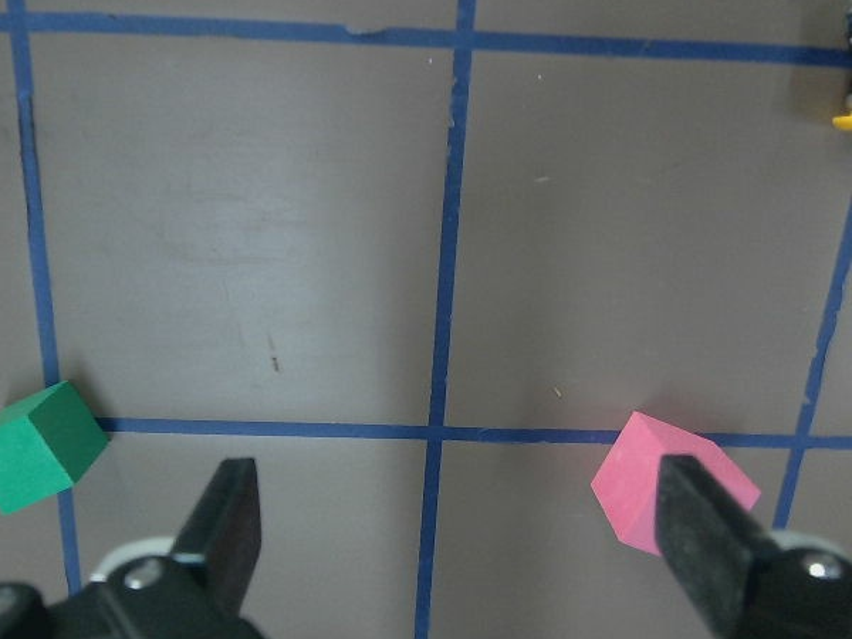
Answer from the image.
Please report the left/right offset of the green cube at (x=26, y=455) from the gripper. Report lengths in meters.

0.228 meters left

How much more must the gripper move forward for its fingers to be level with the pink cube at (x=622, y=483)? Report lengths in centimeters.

Around 22.5 centimeters

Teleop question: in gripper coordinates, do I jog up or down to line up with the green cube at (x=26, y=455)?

Down

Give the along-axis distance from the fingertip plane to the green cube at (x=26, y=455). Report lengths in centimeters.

Around 19.1 centimeters

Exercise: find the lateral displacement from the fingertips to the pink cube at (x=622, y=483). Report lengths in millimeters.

112 millimeters right

